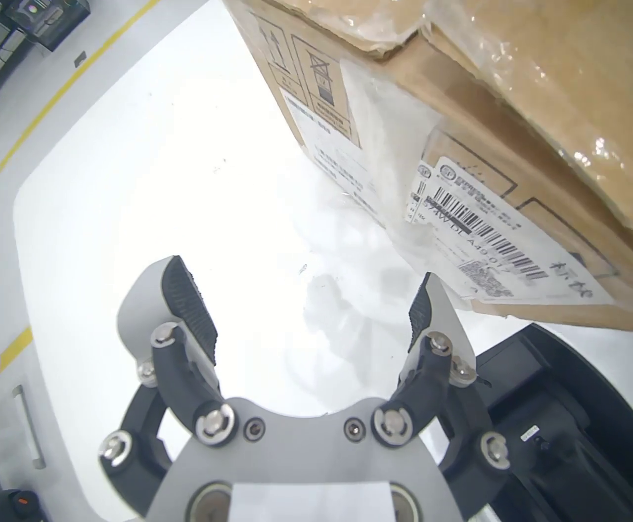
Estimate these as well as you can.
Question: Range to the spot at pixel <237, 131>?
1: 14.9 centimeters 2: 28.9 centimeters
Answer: 2

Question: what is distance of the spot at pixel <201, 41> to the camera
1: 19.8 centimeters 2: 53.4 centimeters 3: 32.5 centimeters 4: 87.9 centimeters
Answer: 3

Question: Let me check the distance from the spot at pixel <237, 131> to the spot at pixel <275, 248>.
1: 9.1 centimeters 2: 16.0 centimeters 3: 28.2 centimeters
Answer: 2

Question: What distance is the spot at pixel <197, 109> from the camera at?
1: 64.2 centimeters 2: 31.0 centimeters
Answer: 2

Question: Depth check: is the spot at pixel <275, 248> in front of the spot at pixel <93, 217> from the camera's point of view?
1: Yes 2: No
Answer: 1

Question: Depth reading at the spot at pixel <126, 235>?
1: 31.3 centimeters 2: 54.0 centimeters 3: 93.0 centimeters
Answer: 1

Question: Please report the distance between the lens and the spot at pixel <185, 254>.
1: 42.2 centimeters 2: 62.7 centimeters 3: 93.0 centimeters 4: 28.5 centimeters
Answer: 4

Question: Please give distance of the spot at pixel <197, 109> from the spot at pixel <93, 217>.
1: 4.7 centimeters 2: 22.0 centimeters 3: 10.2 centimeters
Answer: 2

